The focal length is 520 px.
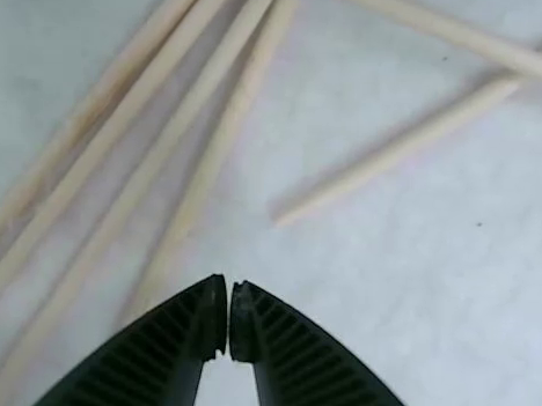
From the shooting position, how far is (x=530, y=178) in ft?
0.465

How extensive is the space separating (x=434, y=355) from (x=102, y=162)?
10.6 cm

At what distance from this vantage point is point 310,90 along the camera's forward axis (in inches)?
5.49

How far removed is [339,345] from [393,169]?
57 mm

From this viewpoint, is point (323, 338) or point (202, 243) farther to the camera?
point (202, 243)

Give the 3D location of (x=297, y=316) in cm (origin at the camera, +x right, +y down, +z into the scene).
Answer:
(0.6, 2.5, 11.4)

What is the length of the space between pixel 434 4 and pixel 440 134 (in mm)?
33

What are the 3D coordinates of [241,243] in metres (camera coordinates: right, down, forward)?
(-0.008, 0.011, 0.142)

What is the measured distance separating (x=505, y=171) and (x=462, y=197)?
0.50 inches

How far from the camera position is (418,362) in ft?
0.477

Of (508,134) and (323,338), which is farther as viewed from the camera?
(508,134)

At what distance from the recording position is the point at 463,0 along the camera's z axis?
0.452ft

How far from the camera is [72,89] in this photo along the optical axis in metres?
0.139

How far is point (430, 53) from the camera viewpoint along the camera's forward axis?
139mm

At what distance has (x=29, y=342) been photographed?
144mm

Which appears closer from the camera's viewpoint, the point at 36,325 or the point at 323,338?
the point at 323,338

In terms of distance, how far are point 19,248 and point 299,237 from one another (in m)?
0.077

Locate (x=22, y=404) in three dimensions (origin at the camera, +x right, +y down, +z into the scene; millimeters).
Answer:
(-71, 58, 145)

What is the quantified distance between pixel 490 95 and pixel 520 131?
1.2 cm

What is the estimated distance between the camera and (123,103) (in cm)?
13.9

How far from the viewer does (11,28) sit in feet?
0.451
